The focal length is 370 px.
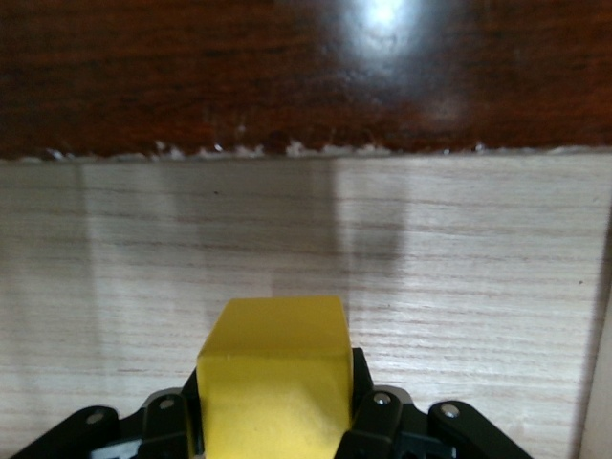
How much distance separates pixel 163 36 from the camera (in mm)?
74

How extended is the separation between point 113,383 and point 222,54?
178 mm

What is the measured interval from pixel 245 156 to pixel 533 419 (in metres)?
0.193

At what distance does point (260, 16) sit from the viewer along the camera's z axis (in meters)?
0.073

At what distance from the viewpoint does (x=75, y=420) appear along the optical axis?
0.342ft

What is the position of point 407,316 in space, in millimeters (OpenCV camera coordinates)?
(46, 40, 172)

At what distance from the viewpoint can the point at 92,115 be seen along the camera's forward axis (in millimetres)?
77

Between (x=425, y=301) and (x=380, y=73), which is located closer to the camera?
(x=380, y=73)

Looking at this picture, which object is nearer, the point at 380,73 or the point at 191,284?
the point at 380,73

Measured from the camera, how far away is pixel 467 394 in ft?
0.585

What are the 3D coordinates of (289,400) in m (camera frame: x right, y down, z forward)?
(-0.006, 0.055, 0.119)

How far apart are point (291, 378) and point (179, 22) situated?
10.2cm

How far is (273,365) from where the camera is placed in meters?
0.119

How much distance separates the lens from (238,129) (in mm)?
76

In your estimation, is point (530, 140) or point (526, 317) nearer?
point (530, 140)

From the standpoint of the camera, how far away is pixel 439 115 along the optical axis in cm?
7.4

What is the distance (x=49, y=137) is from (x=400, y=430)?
0.114 metres
